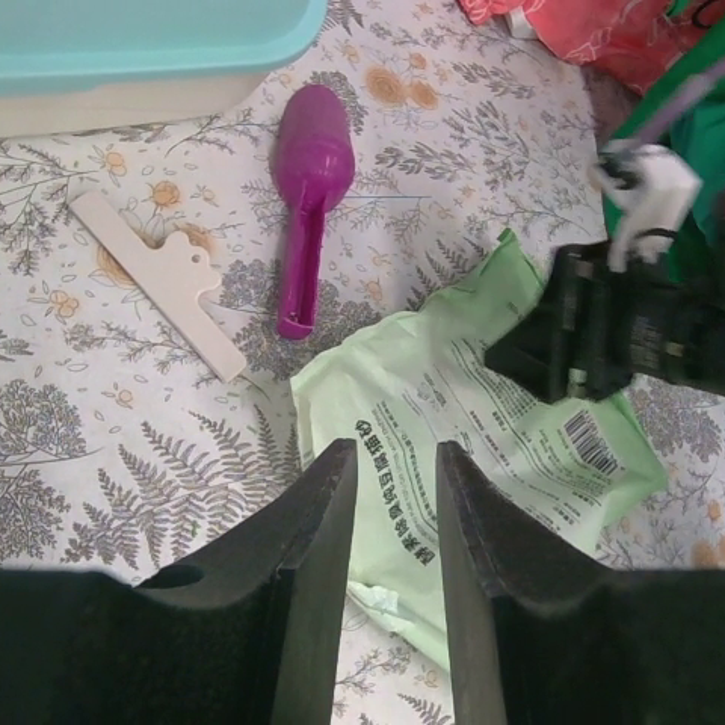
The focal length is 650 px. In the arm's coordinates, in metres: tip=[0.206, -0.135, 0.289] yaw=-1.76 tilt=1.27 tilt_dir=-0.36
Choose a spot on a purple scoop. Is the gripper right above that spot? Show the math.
Purple scoop: at (311, 165)
Spot straight below the gripper: (167, 545)
Gap right in the image ≈ 0.061 m
Gap up in the image ≈ 0.266 m
Image right, in the arm's axes = (cos(yaw), sin(yaw)) = (cos(-1.76), sin(-1.76)) = (-0.188, -0.982)
Image up, in the arm's axes = (-sin(yaw), cos(yaw)) = (0.982, -0.188)
Move = gap right · image right + gap up · image up = 0.061 · (-0.188, -0.982) + 0.266 · (0.982, -0.188) = (0.250, -0.110) m
Target = tip + move = (0.206, -0.135) + (0.250, -0.110) = (0.456, -0.245) m
Length of the move = √(0.250² + (-0.110)²) = 0.273 m
Lined up (within 0.02 m)? 0.273 ≥ 0.02, so no
